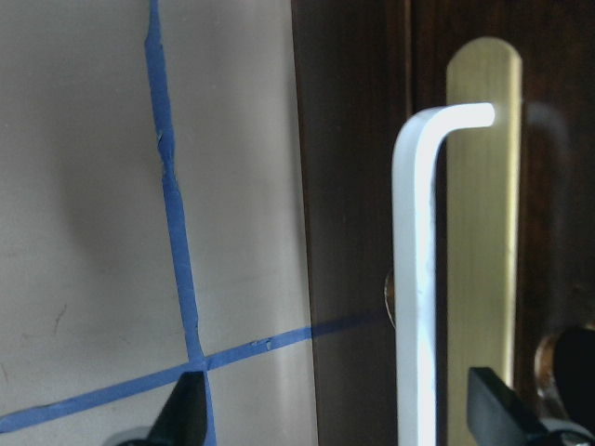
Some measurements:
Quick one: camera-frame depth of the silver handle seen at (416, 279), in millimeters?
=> ~141 mm
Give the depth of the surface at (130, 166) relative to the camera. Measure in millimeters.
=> ~240 mm
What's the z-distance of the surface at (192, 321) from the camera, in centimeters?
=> ~26.9 cm
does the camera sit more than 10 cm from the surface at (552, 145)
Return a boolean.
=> True
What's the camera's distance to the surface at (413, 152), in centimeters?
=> ~13.3 cm
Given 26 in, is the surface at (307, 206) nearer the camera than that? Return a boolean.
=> True
